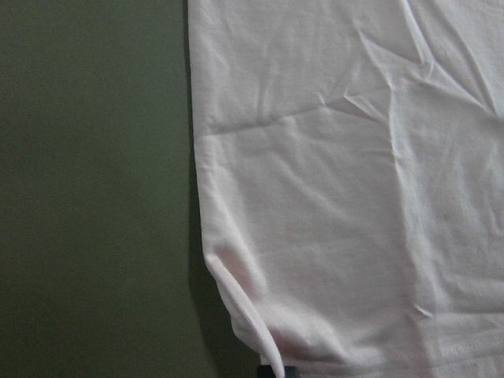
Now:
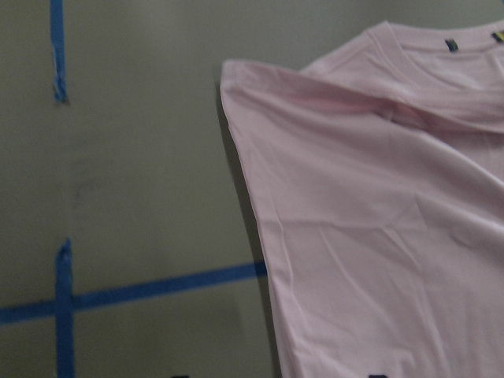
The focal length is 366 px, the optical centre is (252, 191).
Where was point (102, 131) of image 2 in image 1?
out of view
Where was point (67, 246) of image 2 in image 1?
out of view
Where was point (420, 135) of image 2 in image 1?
out of view
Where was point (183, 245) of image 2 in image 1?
out of view
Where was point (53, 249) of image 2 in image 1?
out of view
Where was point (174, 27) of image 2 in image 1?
out of view
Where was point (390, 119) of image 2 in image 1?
out of view
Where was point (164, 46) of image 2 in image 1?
out of view
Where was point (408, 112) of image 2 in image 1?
out of view
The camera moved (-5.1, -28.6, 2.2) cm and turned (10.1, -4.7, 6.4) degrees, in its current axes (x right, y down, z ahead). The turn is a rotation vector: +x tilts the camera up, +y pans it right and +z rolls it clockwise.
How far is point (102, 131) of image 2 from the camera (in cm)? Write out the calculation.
Match in image 1: out of view, so can't triangulate
Depth by eye ≈ 26.1 cm
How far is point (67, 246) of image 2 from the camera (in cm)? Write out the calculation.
Match in image 1: out of view, so can't triangulate
Depth by eye ≈ 23.3 cm
